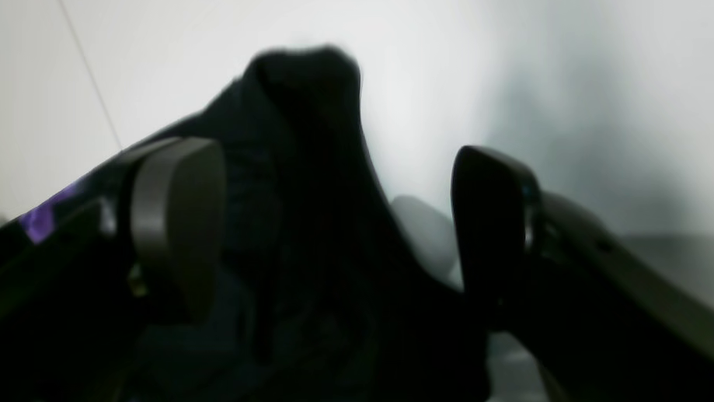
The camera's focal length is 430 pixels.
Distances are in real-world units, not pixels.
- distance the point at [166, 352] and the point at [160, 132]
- 13.9 cm
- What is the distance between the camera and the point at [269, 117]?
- 22.8 cm
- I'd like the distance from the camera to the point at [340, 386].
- 22.0 cm
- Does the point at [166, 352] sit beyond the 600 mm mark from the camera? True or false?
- False
